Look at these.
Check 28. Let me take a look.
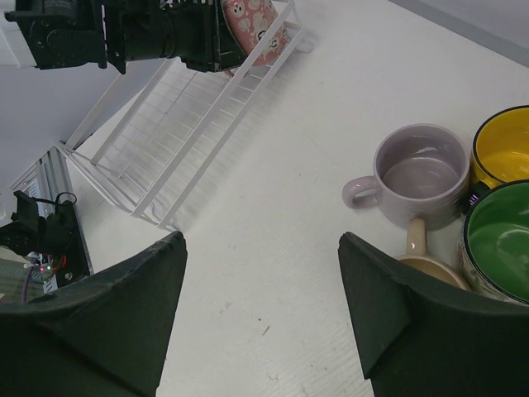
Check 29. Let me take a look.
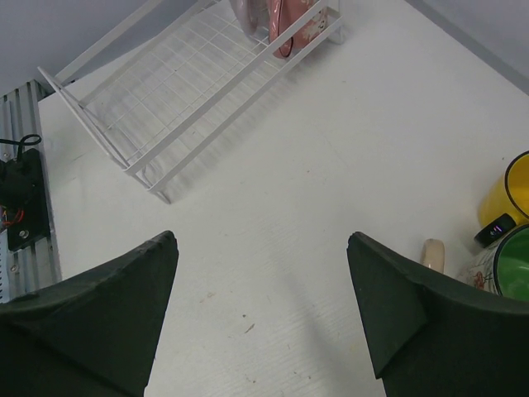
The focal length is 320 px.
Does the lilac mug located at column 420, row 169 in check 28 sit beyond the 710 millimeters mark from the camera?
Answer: no
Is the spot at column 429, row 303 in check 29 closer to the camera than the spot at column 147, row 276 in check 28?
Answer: yes
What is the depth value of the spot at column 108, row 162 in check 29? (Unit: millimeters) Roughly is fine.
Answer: 550
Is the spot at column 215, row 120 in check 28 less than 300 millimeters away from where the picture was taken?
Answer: no
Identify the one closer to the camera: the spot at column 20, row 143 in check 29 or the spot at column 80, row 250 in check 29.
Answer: spot at column 80, row 250 in check 29
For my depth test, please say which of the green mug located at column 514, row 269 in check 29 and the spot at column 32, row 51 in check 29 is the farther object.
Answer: spot at column 32, row 51 in check 29
